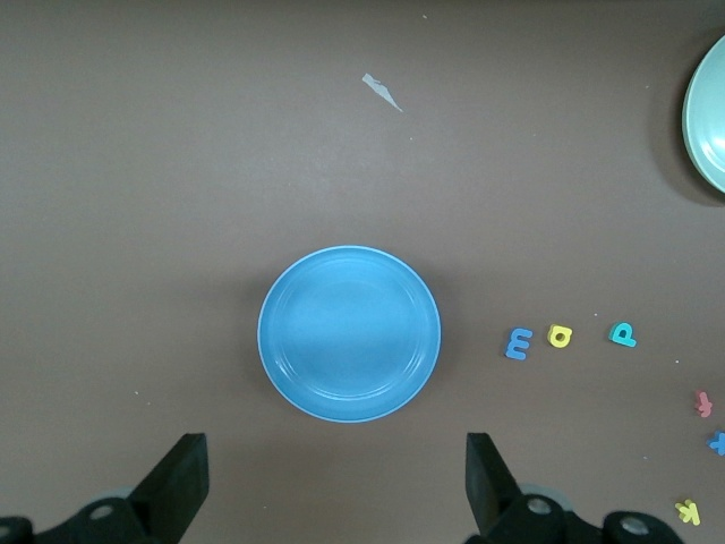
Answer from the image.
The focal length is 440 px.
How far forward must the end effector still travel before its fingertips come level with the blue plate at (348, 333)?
Around 12.9in to go.

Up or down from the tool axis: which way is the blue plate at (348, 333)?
You'd move down.

